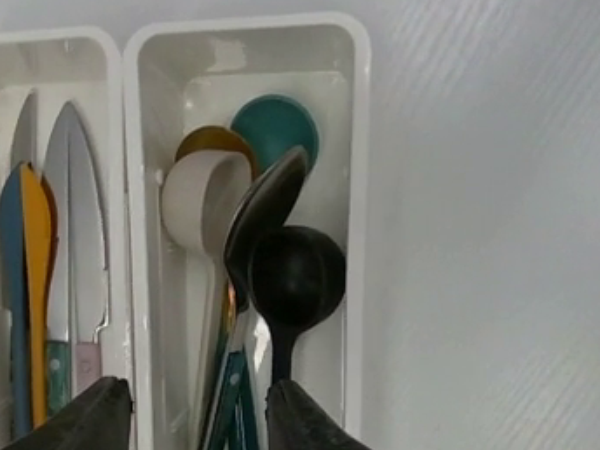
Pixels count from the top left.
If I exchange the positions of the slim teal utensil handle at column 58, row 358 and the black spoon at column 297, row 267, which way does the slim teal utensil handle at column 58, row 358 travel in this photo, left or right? right
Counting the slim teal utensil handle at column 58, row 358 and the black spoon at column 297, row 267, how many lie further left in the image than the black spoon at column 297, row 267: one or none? one
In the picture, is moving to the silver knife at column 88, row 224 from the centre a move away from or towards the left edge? towards
